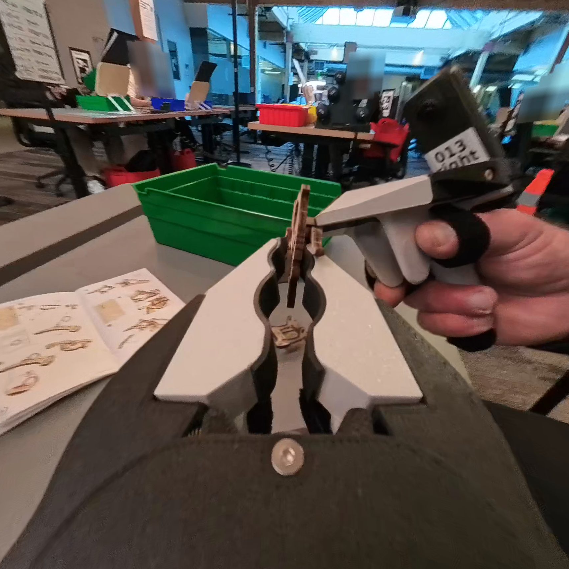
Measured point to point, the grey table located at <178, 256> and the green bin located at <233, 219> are 13.8 cm apart.
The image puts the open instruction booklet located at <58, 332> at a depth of 28.3 cm.
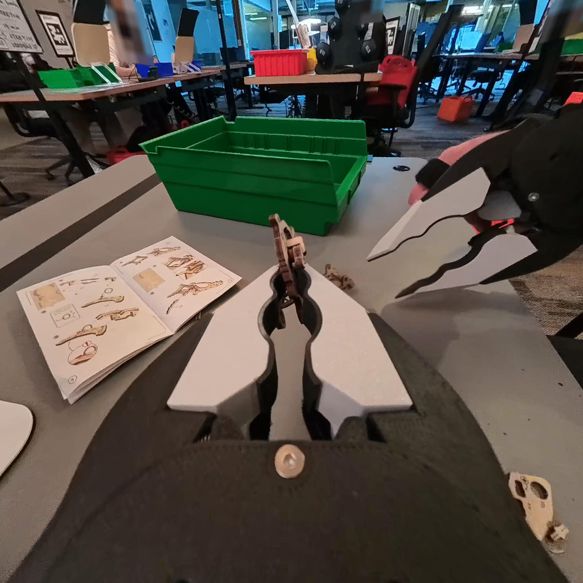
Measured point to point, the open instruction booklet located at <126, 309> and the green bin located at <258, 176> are 21.5 cm apart.
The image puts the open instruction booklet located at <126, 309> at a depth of 24.8 cm.
